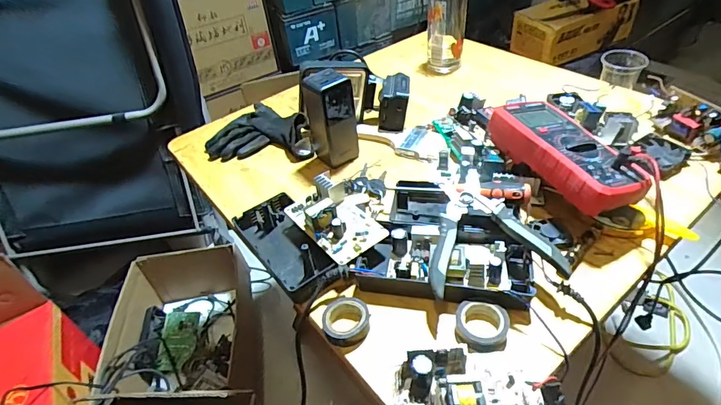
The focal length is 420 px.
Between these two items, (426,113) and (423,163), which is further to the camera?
(426,113)

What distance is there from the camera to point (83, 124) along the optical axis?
0.88m

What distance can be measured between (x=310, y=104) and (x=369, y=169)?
12.5 centimetres

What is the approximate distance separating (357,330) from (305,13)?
1154mm

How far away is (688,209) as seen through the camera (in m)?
0.50

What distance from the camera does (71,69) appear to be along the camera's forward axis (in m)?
1.02

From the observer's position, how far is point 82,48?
3.433 feet

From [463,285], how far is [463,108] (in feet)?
0.94

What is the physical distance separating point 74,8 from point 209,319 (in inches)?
32.51

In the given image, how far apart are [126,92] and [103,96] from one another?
65 mm

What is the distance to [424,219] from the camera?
1.732ft

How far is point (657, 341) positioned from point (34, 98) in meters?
1.50

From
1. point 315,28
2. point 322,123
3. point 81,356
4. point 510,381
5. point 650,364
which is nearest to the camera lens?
point 510,381

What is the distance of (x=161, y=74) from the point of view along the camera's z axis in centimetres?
83.5

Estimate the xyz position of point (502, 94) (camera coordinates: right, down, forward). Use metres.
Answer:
(0.243, -0.185, 0.718)

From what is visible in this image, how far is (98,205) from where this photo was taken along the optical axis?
1.00 meters

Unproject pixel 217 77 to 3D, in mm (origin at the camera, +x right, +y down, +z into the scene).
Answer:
(-453, -397, 1330)

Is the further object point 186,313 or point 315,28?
point 315,28

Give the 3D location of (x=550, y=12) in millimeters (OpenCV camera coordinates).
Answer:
(710, -710, 1565)

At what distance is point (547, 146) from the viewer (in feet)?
1.55

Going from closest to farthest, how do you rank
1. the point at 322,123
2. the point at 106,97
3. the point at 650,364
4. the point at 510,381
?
the point at 510,381 → the point at 322,123 → the point at 650,364 → the point at 106,97

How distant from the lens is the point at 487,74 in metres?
0.79

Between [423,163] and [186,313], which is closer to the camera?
[423,163]
